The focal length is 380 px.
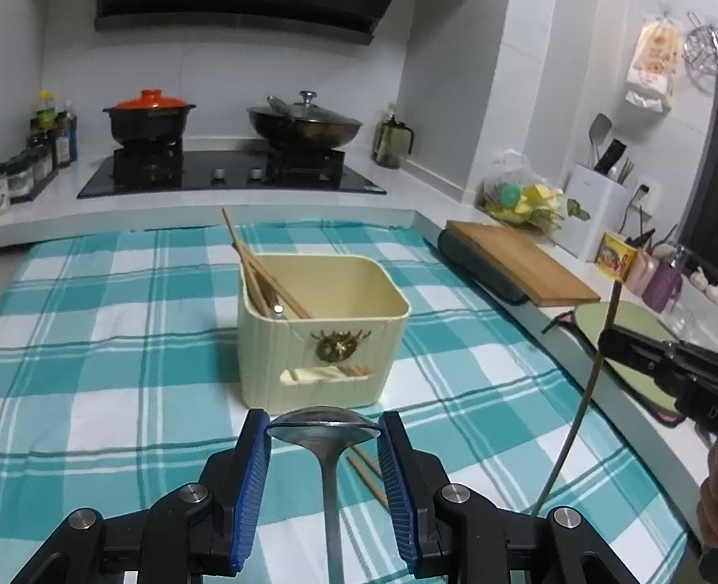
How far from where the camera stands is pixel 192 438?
32.1 cm

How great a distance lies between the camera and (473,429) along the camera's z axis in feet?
1.354

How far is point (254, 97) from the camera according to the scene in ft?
3.664

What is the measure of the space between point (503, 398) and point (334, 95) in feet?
3.807

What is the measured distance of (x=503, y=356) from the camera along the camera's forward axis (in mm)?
553

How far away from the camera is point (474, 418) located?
0.430m

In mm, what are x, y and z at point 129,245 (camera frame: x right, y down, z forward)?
(-417, -95, 601)

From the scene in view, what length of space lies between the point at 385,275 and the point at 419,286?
26.7 centimetres

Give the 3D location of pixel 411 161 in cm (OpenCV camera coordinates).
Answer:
(19.1, -46.2, 127.5)

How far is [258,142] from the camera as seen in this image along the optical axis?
1.189m

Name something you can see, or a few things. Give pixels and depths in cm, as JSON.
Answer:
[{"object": "cream utensil box", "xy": [325, 337], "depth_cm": 33.3}, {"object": "metal spoon", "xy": [325, 426], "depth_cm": 11.8}, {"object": "wok", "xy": [306, 125], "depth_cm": 85.9}, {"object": "red-lidded pot", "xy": [150, 116], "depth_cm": 72.9}, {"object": "white holder", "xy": [595, 208], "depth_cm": 86.0}, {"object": "cutting board", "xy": [521, 263], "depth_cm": 69.1}]

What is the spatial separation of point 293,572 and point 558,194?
98.4cm

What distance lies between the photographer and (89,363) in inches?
14.08

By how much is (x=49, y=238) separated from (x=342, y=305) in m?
0.600

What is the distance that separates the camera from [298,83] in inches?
45.20

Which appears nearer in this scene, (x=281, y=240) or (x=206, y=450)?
(x=206, y=450)

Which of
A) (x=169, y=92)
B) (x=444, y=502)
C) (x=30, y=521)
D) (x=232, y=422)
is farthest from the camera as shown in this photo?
(x=169, y=92)

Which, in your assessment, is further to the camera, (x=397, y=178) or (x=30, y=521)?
(x=397, y=178)
